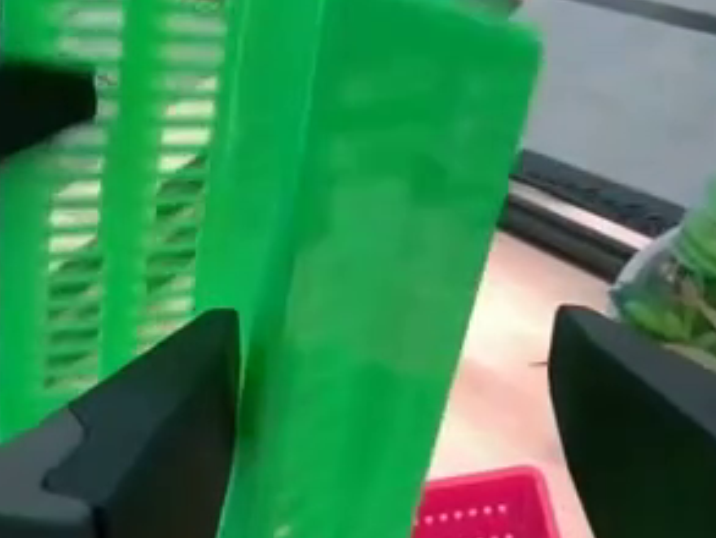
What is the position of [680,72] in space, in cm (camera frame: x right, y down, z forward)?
(81.3, -49.9, 198.7)

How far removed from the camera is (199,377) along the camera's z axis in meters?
0.083

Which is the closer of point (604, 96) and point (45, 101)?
point (45, 101)

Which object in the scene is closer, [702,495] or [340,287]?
[702,495]

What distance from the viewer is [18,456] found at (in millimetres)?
65

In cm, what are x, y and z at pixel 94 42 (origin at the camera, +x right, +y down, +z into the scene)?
(-5.9, -5.0, 16.9)

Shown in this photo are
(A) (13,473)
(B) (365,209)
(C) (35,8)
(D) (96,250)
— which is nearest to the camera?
(A) (13,473)

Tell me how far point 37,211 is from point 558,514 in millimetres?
338

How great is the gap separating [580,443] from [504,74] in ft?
0.178

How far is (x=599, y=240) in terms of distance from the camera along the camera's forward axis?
528 millimetres

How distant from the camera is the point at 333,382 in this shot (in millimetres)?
123

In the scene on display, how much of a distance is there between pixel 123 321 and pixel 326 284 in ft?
0.339

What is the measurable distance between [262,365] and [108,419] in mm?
43

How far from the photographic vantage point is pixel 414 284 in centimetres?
12.7

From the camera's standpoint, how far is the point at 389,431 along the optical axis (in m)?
0.140

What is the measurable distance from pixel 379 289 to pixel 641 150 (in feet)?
6.098

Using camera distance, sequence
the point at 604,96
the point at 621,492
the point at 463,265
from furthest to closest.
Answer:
the point at 604,96
the point at 463,265
the point at 621,492

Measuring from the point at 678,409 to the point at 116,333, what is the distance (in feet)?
0.509

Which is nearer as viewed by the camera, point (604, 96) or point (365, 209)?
point (365, 209)

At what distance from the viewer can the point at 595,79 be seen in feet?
6.728

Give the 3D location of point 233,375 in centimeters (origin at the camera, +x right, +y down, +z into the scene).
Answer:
(-1.6, 1.3, 10.2)

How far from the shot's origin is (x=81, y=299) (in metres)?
0.196

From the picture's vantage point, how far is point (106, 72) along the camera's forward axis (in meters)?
0.172
